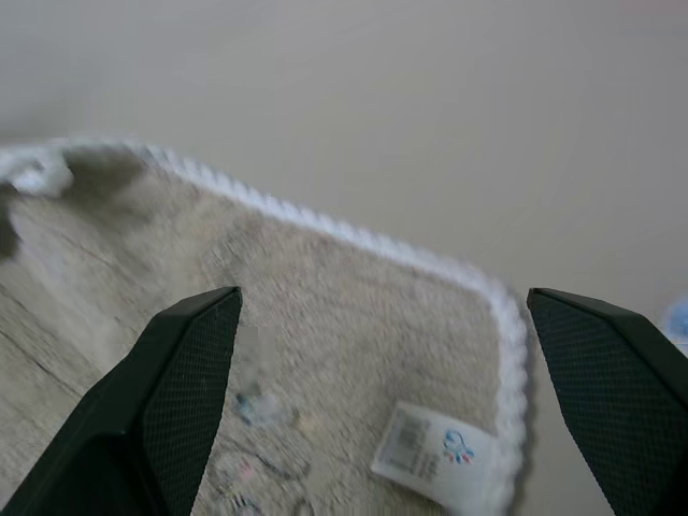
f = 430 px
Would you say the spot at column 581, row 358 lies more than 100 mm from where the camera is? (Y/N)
N.
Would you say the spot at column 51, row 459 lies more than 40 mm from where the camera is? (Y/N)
Y.
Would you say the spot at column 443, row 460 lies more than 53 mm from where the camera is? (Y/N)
Y.
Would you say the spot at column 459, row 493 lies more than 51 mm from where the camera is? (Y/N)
Y.
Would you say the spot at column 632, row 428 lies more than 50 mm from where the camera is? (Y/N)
Y.
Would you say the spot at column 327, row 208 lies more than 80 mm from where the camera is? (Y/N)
Y.
